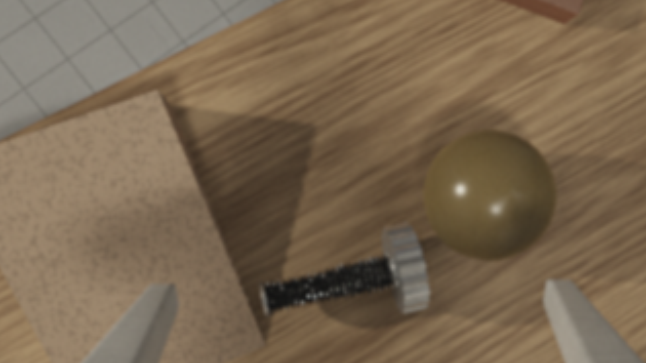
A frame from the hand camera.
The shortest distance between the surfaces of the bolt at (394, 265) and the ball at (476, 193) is 0.6 centimetres.
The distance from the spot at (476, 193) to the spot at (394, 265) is 3.6 centimetres.
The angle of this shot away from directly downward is 5°.
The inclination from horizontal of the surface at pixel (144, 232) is 15°.
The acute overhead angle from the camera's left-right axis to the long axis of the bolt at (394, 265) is 11°.
